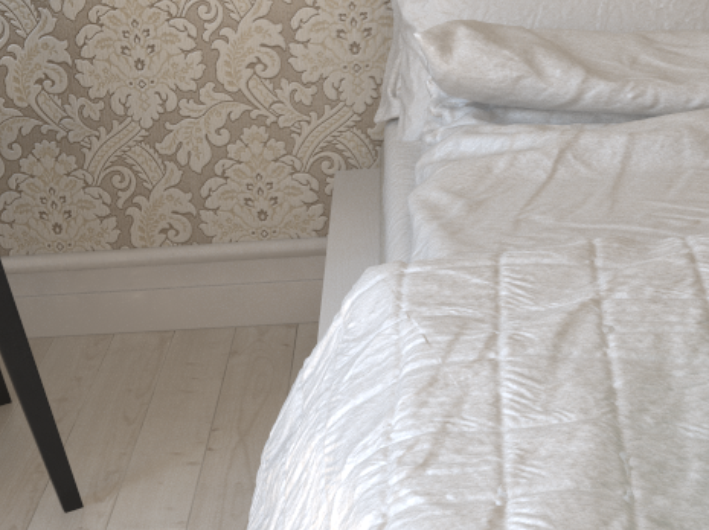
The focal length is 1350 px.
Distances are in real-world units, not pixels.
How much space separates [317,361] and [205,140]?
116 cm

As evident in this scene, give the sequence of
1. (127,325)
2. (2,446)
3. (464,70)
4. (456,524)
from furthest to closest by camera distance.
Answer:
(127,325) > (2,446) > (464,70) > (456,524)

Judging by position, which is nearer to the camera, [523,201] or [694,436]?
[694,436]

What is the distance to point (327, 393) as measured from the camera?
1.12 m

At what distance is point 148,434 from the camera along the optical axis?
6.83 feet

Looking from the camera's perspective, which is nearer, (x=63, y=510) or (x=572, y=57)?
(x=572, y=57)

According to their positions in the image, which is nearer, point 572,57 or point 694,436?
point 694,436

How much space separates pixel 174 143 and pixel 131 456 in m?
0.58

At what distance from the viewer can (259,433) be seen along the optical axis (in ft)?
6.77

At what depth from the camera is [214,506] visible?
1878 millimetres

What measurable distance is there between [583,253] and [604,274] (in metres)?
0.03

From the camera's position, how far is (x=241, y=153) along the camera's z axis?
2.33 meters

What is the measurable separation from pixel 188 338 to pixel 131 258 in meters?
0.18

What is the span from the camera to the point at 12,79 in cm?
229

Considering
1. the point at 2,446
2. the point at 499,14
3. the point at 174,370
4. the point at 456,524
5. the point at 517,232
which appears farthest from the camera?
the point at 174,370

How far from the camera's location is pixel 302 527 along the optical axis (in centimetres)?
104

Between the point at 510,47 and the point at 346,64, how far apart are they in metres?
0.60

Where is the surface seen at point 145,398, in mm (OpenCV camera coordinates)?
(-340, 216, 2197)

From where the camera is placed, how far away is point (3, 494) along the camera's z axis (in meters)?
1.94

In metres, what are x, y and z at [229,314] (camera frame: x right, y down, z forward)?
(-0.23, 0.09, 2.43)

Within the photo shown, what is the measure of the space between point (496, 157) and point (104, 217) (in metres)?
1.00

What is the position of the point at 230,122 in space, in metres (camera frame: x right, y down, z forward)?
(-0.21, -0.25, 2.31)

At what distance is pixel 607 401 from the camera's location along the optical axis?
0.96 metres
